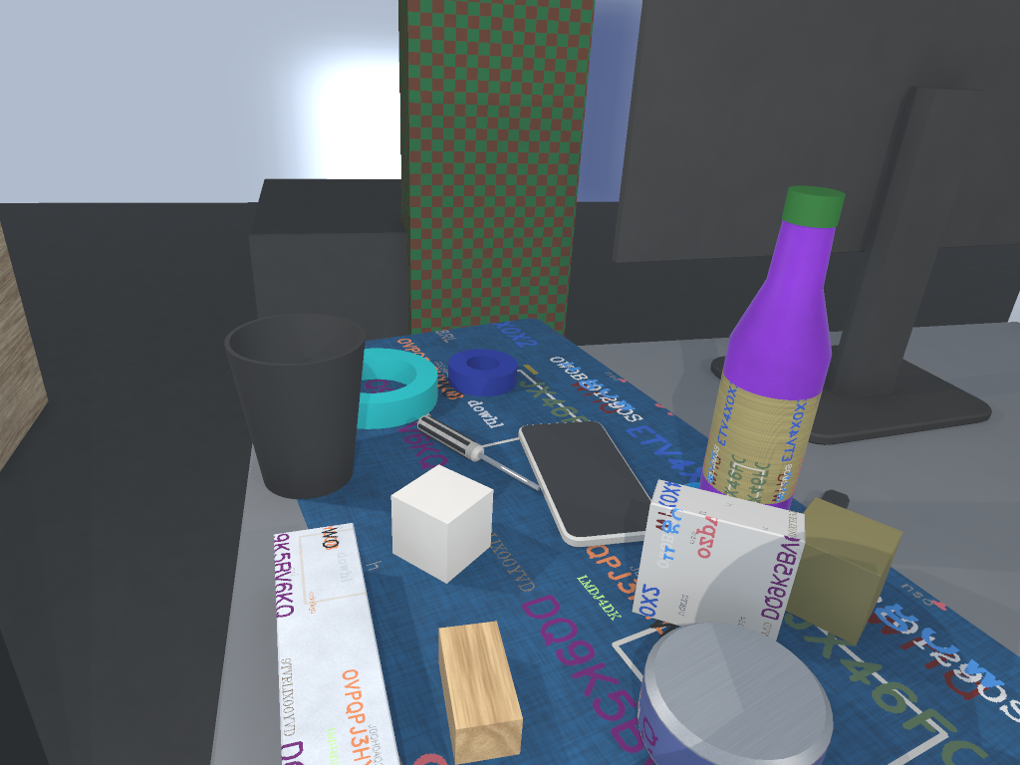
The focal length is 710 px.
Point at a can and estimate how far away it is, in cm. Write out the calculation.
Position in the image: (730, 700)
Endpoints: (639, 693), (825, 693)
Size in the image = 825 - 639 = 186 px
Actual size ≈ 8.5 cm
Distance = focal length * actual size / size in the image = 710 * 8.5 / 186 = 32.4 cm
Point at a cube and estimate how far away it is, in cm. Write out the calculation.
Position in the image: (841, 569)
Endpoints: (813, 624), (857, 514)
Size in the image = sqrt((857 - 813)^2 + (624 - 514)^2) = 118 px
Actual size ≈ 7.0 cm
Distance = focal length * actual size / size in the image = 710 * 7.0 / 118 = 42.1 cm
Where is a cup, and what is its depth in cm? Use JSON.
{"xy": [300, 398], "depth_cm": 45.1}
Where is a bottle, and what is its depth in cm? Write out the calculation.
Position in the image: (776, 362)
Endpoints: (733, 331), (830, 354)
Size in the image = sqrt((830 - 733)^2 + (354 - 331)^2) = 100 px
Actual size ≈ 5.7 cm
Distance = focal length * actual size / size in the image = 710 * 5.7 / 100 = 40.5 cm
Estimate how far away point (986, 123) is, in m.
0.606
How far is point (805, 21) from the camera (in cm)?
51.4
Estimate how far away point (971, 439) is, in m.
0.626
